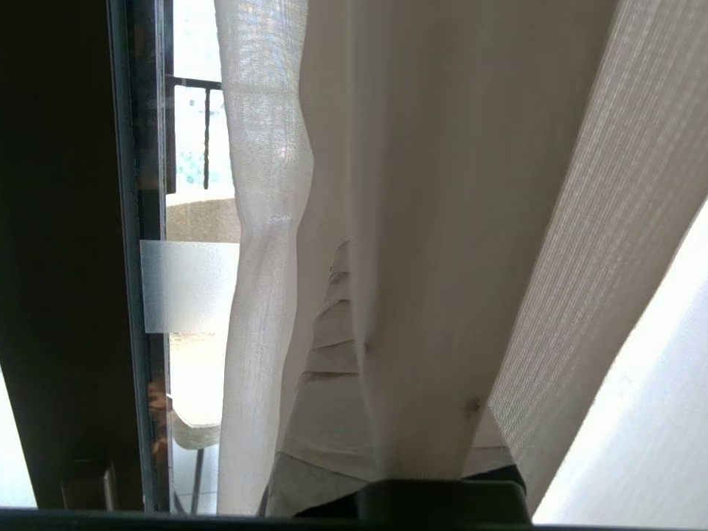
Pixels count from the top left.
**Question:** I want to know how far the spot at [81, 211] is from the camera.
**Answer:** 26.8 centimeters

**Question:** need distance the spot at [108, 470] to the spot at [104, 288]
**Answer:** 16.0 centimeters

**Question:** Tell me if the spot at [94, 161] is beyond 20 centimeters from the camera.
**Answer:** Yep

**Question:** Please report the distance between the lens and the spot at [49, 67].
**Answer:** 23.4 centimeters

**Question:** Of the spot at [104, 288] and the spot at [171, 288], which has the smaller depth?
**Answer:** The spot at [104, 288]

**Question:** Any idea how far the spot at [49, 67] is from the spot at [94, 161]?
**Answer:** 5.0 centimeters

